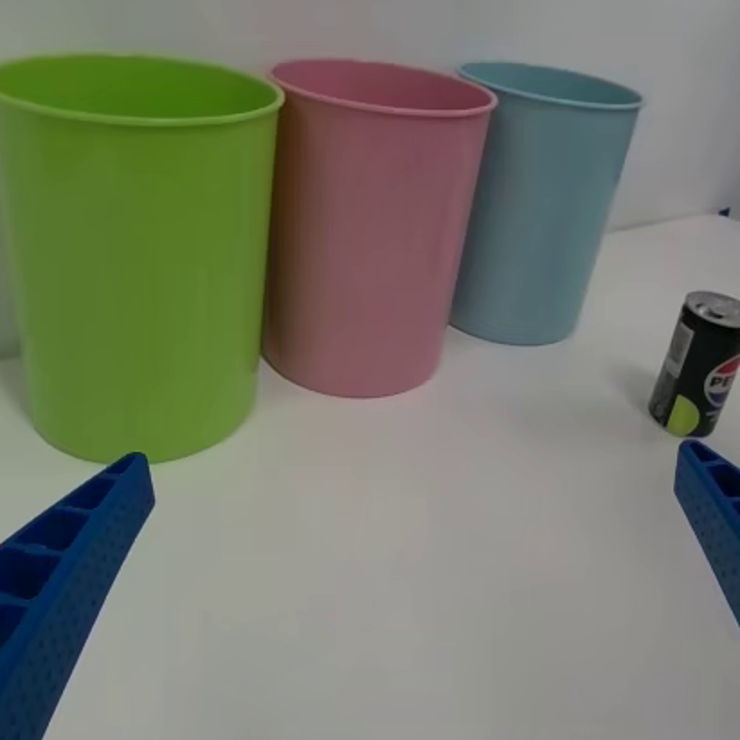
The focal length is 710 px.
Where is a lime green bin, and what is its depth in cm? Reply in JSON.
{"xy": [135, 231], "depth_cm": 37.3}
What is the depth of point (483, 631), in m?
0.360
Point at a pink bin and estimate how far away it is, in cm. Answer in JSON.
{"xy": [370, 195], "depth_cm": 46.1}
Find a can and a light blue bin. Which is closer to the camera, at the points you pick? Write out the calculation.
Can: at (706, 346), depth ≈ 50.7 cm
Light blue bin: at (550, 170), depth ≈ 56.9 cm
Comparison: 50.7 < 56.9
Closer: can
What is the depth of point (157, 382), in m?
0.413
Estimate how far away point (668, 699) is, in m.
0.341
